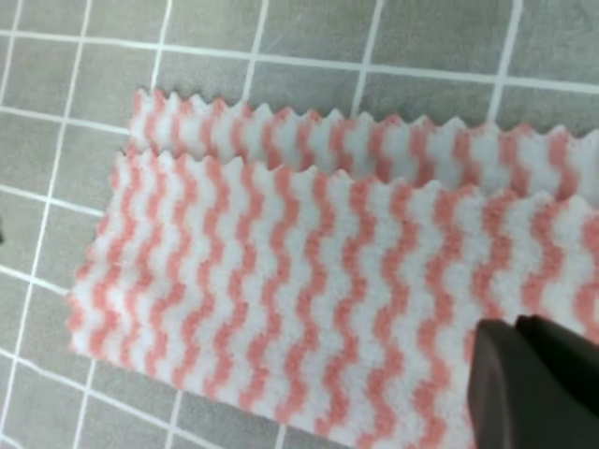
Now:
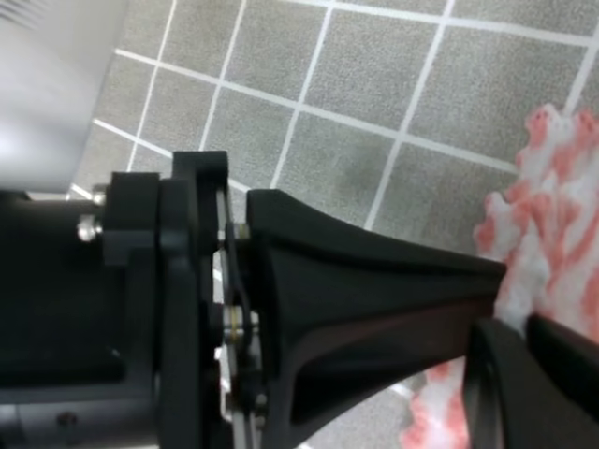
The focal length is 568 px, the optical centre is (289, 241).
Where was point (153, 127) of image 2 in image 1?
out of view
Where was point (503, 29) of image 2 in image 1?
[112, 42]
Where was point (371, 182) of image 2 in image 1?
[50, 156]
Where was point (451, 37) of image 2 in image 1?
[86, 50]
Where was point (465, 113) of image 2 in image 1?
[99, 99]
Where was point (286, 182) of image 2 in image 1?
out of view
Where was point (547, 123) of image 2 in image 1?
[141, 99]
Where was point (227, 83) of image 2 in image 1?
out of view
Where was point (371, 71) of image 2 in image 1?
[41, 77]
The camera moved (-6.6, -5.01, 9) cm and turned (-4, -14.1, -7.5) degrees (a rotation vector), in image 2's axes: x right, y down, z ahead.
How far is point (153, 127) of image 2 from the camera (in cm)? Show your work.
Same point in image 1: out of view, so can't triangulate
Estimated depth ≈ 27.8 cm
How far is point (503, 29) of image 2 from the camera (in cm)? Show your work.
Same point in image 1: (112, 42)
Lens distortion: small
Corrected for the turn = (112, 42) rotated by (4, 14.1, 7.5) degrees = (283, -7)
Disparity in x = 283 - 503 = -220 px
Pixels from centre = 283 - 289 = -6 px
Depth = (focal length × move right - pixels from centre × move ahead) / disparity = (568 × (-6.6) - (-6) × 9) / (-220) = (-3748.8 - (-54)) / (-220) = -3694.8 / (-220) = 16.8 cm
